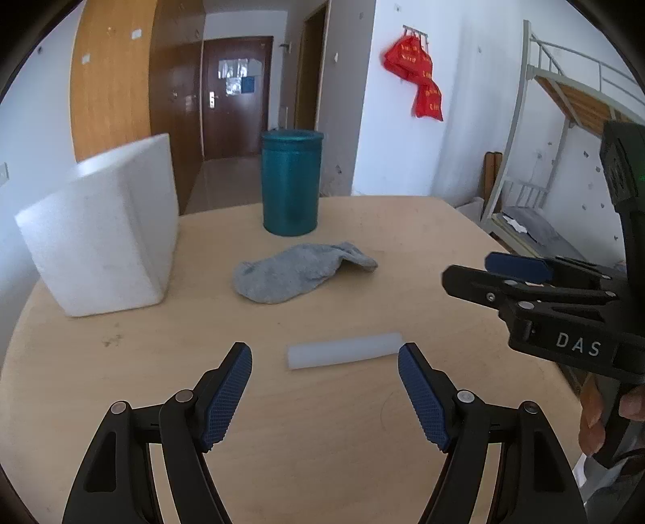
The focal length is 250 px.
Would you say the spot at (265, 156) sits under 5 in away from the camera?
no
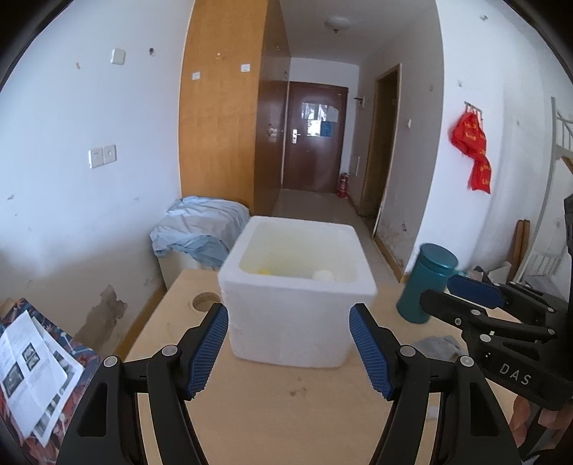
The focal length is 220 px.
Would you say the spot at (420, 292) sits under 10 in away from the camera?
no
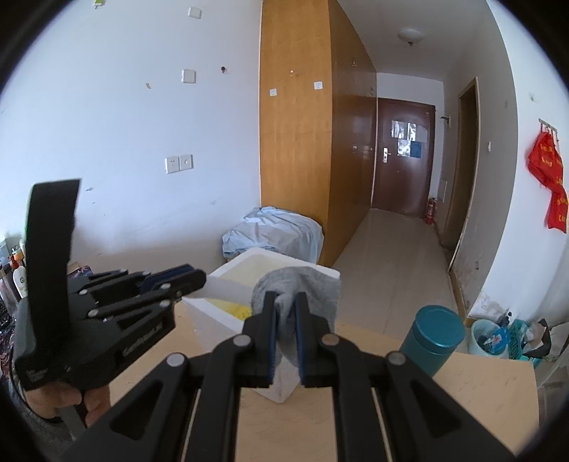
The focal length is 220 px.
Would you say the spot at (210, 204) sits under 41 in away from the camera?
no
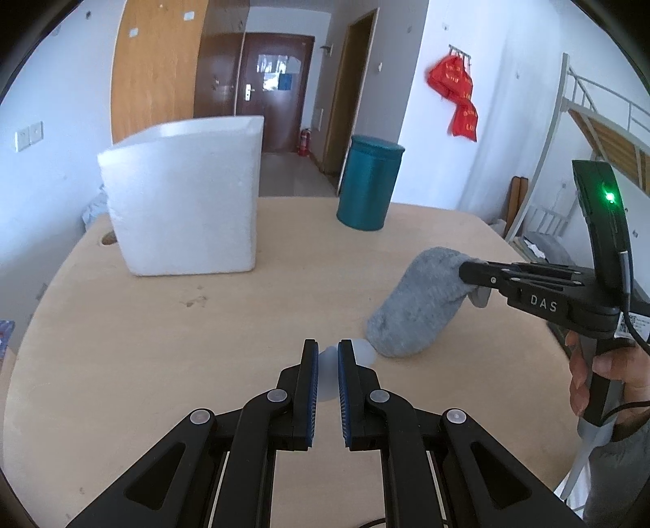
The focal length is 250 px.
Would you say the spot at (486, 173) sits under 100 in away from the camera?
yes
